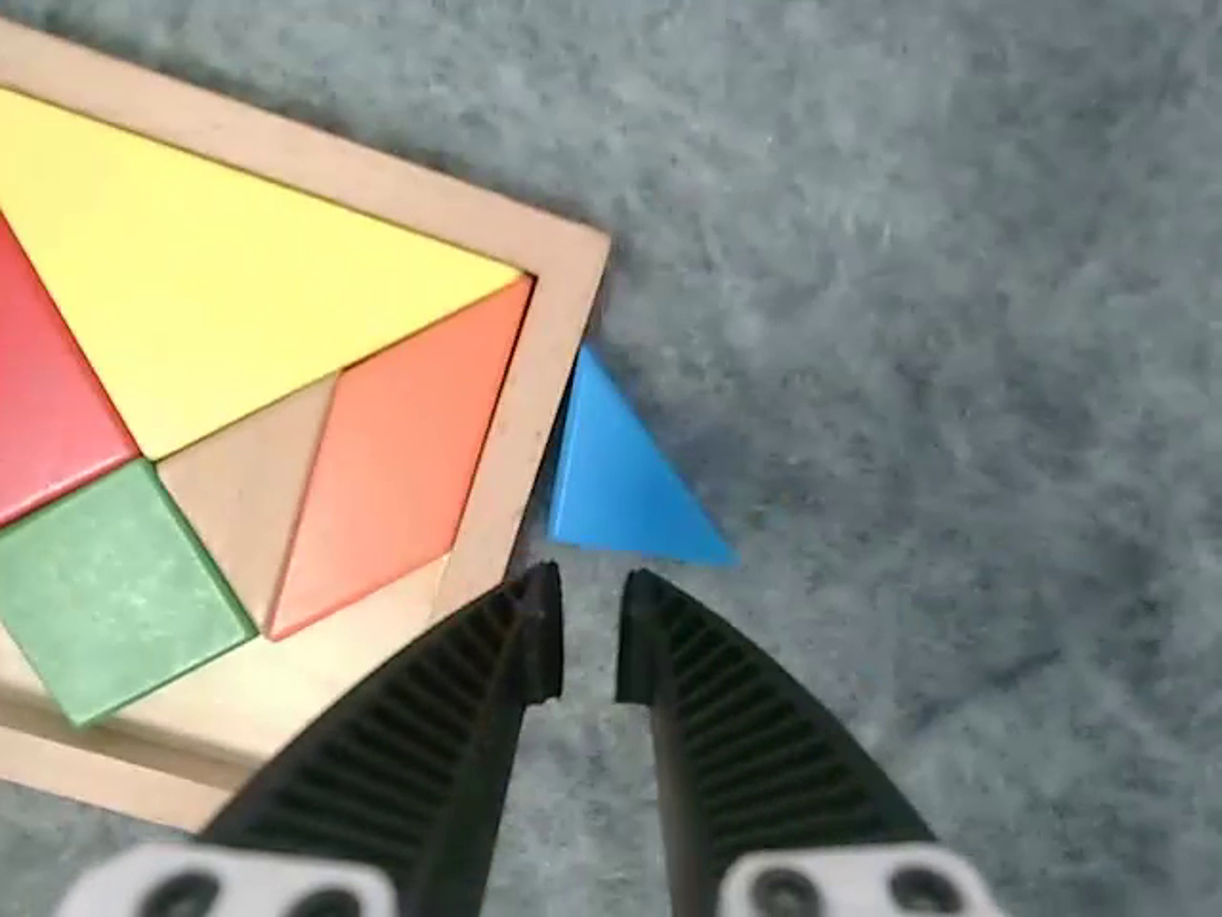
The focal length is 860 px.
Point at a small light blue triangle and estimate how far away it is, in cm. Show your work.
Location: (611, 490)
Edges: (548, 529), (660, 451)
Size in pixels = sqrt((660 - 548)**2 + (529 - 451)**2) = 136 px
Physical size ~ 2.4 cm
Distance from the camera = focal length * physical size / size in pixels = 860 * 2.4 / 136 = 15.2 cm
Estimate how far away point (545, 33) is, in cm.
14.6
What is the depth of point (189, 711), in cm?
15.7
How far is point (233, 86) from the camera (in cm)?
14.5
